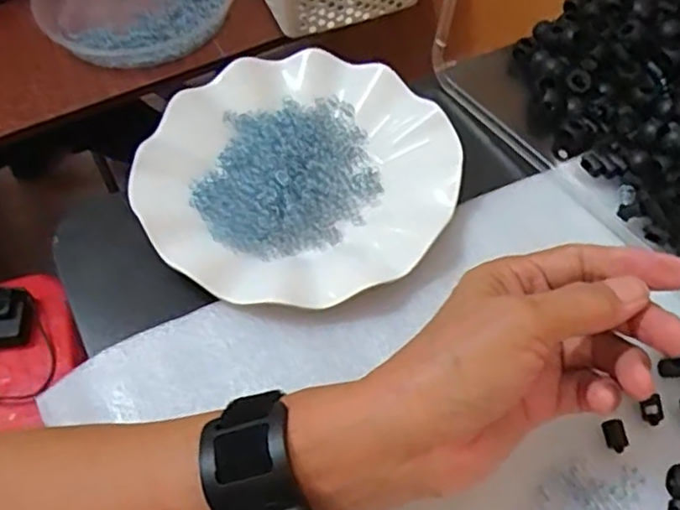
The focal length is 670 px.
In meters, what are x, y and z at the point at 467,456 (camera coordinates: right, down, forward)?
(0.049, 0.077, 0.257)

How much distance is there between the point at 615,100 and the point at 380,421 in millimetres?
284

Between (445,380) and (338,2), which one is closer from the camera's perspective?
(445,380)

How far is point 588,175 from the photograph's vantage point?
0.41m

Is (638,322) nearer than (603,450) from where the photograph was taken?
Yes

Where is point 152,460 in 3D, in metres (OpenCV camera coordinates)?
(-0.077, 0.085, 0.276)

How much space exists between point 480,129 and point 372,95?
7.9 cm

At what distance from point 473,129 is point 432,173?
8.1 centimetres

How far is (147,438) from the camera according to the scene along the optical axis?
0.933ft

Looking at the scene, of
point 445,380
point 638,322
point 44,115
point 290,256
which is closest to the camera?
point 445,380

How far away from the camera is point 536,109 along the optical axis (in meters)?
0.45

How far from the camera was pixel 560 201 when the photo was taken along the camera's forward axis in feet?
1.32

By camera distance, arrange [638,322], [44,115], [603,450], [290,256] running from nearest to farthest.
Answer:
1. [638,322]
2. [603,450]
3. [290,256]
4. [44,115]

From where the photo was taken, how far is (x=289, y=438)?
256 mm

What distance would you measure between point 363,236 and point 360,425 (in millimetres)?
159

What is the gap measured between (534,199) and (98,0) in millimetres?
637

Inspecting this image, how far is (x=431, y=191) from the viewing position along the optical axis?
0.39 metres

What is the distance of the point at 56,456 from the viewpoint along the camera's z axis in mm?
287

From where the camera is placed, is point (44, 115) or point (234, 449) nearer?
point (234, 449)

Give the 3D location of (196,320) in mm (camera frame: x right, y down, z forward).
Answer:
(-75, 34, 353)

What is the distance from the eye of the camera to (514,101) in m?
0.46

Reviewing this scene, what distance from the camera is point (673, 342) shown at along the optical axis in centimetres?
27.0

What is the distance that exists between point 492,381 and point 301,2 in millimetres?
613
